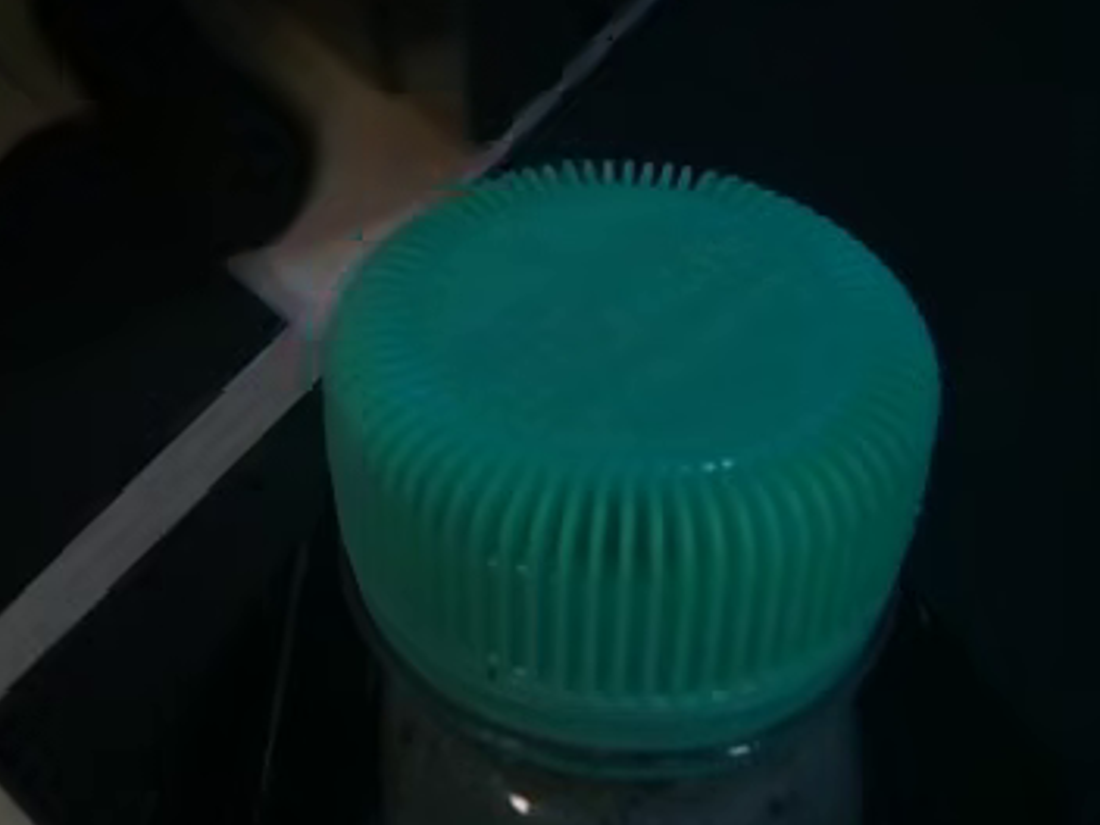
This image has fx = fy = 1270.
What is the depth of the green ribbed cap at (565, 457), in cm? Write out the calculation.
Real span ≈ 3.2 cm
Opposite edges: (332, 457), (926, 457)
Span in pixels = 926 − 332 = 594 px
Distance = focal length × real span / span in pixels = 1270 × 3.2 / 594 = 6.8 cm
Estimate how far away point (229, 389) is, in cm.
54.2
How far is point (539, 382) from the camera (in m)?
0.07
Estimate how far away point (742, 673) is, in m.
0.07
